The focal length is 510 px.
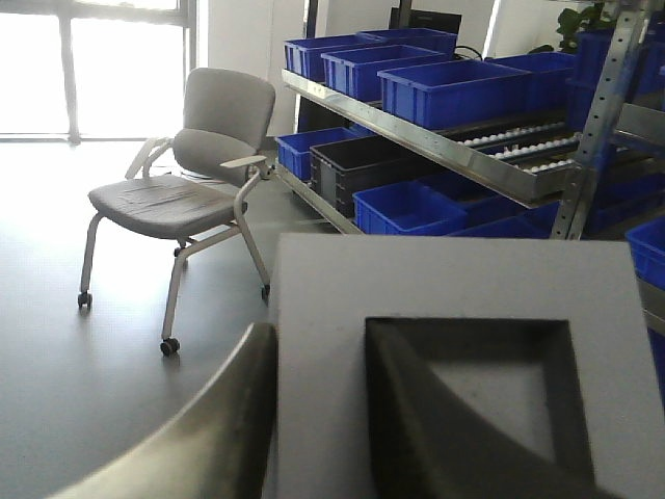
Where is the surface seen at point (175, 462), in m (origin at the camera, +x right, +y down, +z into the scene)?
(-0.019, 0.030, 0.066)

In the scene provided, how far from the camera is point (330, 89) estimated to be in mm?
2365

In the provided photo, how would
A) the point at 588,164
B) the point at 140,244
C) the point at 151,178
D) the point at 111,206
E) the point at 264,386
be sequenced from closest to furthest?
the point at 264,386, the point at 588,164, the point at 111,206, the point at 151,178, the point at 140,244

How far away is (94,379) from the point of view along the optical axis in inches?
63.00

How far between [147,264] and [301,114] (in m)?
1.341

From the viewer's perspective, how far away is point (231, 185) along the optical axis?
6.818 ft

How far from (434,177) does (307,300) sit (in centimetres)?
234.2

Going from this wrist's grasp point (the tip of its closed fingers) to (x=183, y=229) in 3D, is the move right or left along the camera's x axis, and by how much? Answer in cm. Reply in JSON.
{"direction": "left", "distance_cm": 45.1}

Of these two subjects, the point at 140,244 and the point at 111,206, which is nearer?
the point at 111,206

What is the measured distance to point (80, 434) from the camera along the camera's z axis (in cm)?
141.1

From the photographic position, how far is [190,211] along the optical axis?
5.825 feet

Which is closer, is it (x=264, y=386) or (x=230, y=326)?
(x=264, y=386)

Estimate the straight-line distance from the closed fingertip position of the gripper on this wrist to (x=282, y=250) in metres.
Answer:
0.027

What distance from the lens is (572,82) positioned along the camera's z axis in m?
1.804

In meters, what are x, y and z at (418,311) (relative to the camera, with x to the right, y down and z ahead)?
(0.023, 0.020, 0.124)

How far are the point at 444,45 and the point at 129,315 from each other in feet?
6.806

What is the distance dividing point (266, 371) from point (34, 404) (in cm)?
168.3

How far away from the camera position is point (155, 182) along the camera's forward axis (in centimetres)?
197.8

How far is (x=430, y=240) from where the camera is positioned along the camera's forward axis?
131 millimetres

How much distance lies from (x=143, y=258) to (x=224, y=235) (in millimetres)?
655

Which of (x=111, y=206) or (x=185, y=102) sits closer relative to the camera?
(x=111, y=206)

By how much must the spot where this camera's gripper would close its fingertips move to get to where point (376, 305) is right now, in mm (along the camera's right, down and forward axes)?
(13, -11, 3)

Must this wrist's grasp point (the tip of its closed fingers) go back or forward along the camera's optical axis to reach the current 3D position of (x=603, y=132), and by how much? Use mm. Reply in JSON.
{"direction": "forward", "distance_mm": 1235}

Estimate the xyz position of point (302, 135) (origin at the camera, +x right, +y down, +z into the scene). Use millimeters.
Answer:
(-102, -517, 2880)

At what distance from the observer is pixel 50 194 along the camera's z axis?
281.0 centimetres

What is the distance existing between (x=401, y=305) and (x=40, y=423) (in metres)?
1.619

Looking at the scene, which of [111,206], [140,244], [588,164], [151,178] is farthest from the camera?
[140,244]
